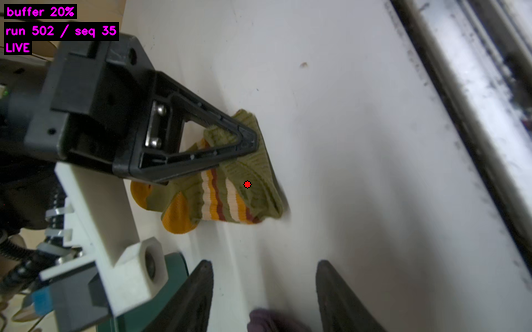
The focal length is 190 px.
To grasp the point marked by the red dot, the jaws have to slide left.
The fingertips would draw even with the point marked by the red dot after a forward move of 4.9cm.
